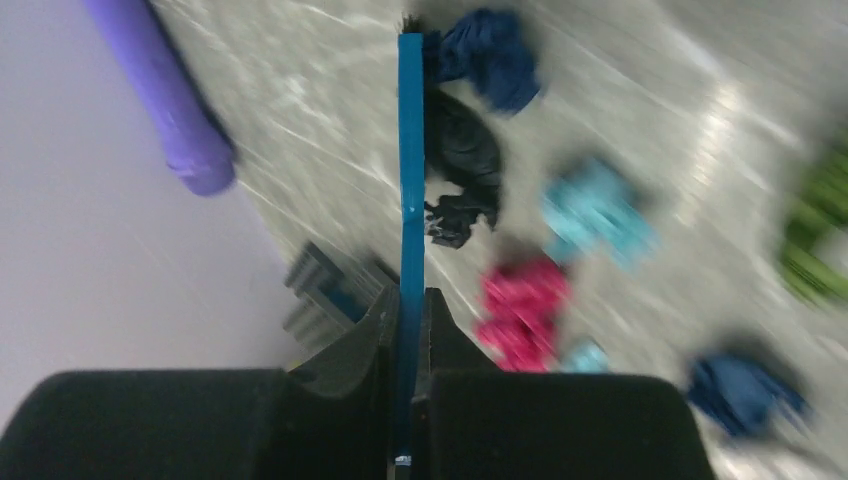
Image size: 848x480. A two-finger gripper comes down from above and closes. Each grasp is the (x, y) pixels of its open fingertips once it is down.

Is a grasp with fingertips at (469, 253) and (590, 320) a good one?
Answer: Yes

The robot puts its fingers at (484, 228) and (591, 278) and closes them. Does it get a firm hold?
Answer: No

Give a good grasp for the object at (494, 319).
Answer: [[472, 279], [592, 320]]

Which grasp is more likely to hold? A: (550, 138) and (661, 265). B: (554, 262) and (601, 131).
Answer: A

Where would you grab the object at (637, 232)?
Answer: [[537, 159], [604, 246]]

